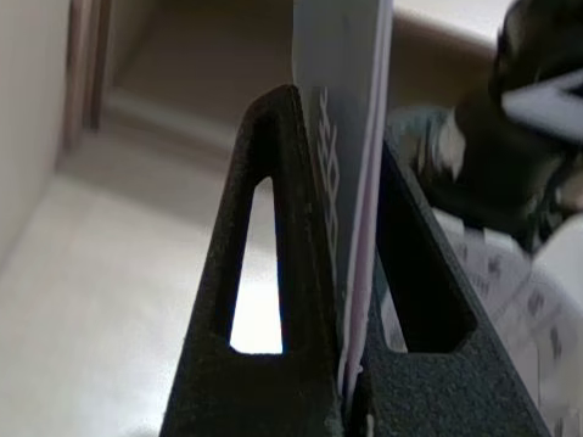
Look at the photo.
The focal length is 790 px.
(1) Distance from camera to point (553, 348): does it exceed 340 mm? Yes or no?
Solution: No.
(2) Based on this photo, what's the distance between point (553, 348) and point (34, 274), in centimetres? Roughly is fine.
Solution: About 93 cm.
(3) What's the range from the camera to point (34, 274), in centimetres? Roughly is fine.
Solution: About 108 cm.
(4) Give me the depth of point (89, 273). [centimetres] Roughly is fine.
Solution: About 110 cm.
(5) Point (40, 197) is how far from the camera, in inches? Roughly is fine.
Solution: About 45 in.
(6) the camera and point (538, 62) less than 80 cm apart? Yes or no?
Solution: Yes.
